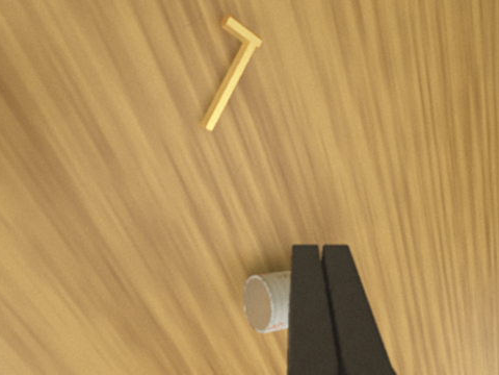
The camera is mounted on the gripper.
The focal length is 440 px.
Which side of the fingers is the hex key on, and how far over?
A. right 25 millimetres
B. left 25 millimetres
B
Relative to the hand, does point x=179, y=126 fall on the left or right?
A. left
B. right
A
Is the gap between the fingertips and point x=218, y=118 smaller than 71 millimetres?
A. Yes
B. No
B
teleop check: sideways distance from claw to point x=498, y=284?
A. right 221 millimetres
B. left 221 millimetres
A
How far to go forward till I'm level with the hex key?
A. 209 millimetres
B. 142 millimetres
B
